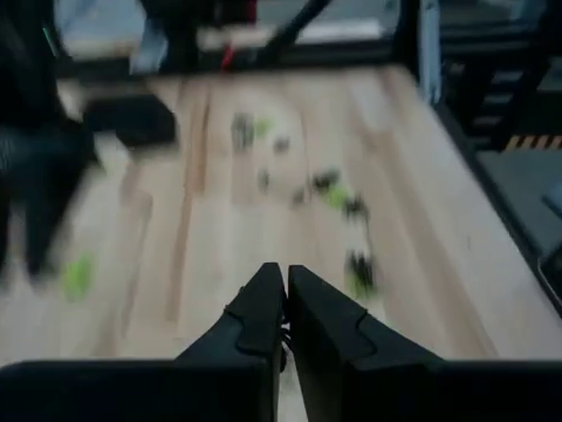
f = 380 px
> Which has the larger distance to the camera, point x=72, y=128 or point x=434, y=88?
point x=434, y=88
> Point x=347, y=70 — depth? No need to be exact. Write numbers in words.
six hundred nineteen millimetres
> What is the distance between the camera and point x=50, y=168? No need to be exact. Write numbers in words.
one hundred eighty-nine millimetres
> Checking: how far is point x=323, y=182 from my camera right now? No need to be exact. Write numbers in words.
four hundred thirty-five millimetres
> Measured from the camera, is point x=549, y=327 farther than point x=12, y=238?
yes
